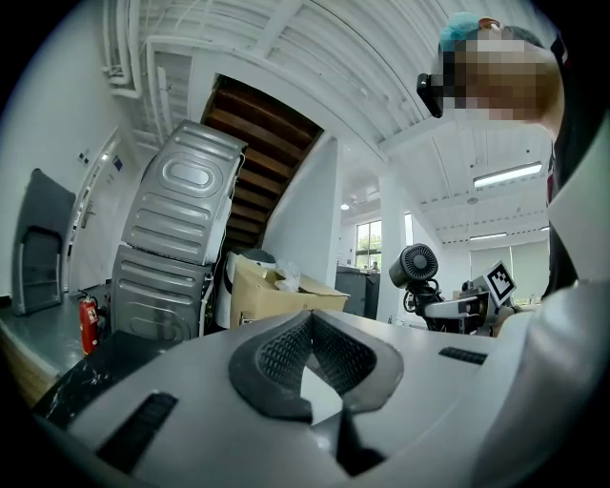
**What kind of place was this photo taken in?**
It is an indoor workspace with white walls, a white ceiling and a staircase.

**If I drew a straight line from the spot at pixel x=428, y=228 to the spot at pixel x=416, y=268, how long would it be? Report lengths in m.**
3.99

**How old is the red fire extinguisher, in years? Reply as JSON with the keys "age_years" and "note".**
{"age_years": null, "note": "The age can't be told from the photo."}

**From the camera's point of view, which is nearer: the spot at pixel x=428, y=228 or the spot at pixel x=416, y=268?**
spot at pixel x=416, y=268

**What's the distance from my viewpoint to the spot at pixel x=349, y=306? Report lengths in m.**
1.32

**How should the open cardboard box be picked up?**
Support it from underneath with both sides held and keep it level, so that nothing falls out of the open top.

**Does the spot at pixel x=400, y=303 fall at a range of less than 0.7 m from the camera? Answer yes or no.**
No

